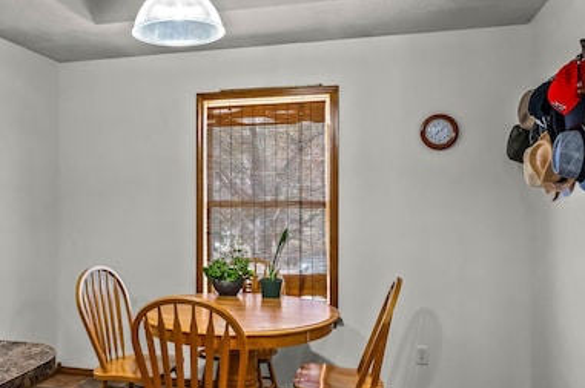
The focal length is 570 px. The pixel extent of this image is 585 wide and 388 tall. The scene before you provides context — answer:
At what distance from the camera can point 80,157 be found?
13.4 feet

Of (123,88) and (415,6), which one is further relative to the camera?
(123,88)

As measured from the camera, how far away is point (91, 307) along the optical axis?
3.11 meters

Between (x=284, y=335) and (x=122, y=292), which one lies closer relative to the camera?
(x=284, y=335)

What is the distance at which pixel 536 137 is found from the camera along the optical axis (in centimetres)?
303

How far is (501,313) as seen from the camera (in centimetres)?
355

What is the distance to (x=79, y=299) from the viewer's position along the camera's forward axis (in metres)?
2.76

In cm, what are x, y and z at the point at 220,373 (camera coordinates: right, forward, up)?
(-28, 211, -69)

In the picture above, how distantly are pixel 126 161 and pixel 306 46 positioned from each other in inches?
58.5

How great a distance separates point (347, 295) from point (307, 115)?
47.5 inches

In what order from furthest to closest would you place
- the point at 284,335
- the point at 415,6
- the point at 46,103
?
the point at 46,103 → the point at 415,6 → the point at 284,335

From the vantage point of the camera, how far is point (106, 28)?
3416 millimetres

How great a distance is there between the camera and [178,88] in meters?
3.95

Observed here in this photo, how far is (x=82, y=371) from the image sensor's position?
3.98 m

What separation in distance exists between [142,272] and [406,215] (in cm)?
185

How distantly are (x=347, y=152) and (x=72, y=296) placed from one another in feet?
7.45

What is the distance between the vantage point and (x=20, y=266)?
365 centimetres

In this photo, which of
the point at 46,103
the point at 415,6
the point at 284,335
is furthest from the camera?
the point at 46,103

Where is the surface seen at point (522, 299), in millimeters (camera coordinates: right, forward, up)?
(1351, 3528, -637)

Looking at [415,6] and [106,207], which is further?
[106,207]

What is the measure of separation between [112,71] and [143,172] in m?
0.78

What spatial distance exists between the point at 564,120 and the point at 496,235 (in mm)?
1157

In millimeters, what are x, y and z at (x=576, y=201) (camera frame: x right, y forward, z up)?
(1227, 2655, -41)
